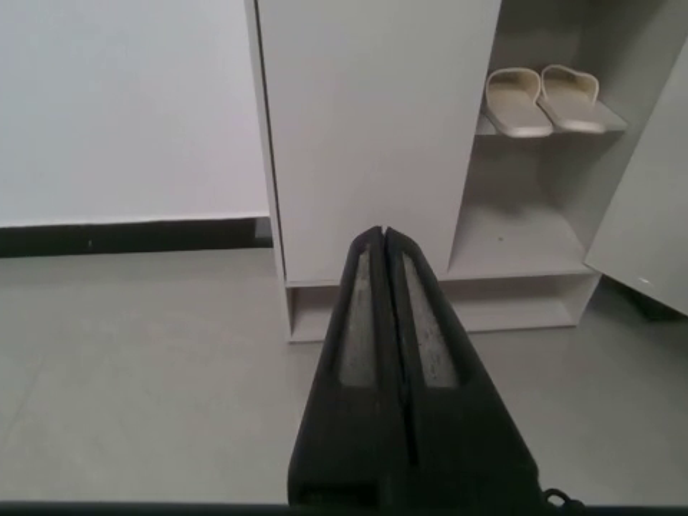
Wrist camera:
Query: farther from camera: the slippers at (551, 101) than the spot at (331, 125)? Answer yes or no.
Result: Yes
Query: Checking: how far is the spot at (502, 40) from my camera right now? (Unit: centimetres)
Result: Approximately 79.2 centimetres
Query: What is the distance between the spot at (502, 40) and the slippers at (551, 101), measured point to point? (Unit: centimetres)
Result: Approximately 17.1 centimetres
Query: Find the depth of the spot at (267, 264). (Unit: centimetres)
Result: Approximately 96.7 centimetres
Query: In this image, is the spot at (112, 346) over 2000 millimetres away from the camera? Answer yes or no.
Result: No
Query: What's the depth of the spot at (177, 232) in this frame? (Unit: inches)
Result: Approximately 38.4 inches
